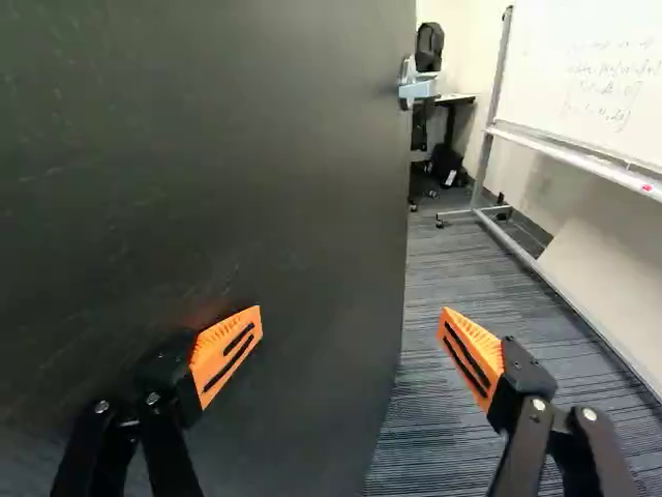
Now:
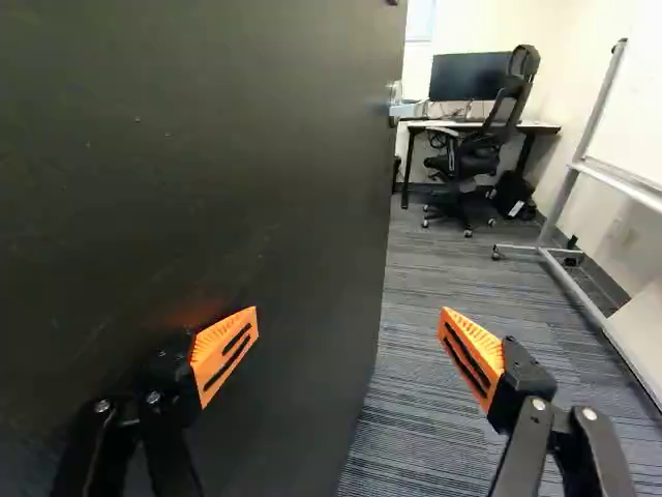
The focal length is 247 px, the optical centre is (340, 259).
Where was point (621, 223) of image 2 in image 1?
[536, 174]
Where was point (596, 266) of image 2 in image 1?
[522, 216]
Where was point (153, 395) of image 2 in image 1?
on the gripper
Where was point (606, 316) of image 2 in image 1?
[536, 258]
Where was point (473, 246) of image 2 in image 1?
[419, 219]
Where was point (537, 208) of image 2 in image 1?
[468, 174]
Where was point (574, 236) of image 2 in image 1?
[501, 193]
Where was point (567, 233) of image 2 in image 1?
[495, 192]
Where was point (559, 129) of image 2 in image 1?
[474, 99]
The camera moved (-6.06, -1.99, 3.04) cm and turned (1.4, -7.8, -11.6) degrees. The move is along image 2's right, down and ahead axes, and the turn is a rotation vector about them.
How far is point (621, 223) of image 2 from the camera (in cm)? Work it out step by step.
Match in image 1: (536, 174)
Lens distortion: too large to triangulate
Estimated depth ≈ 138.8 cm
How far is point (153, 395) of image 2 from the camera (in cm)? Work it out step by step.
Match in image 1: it moves with the camera, so can't triangulate
Estimated depth ≈ 10.3 cm
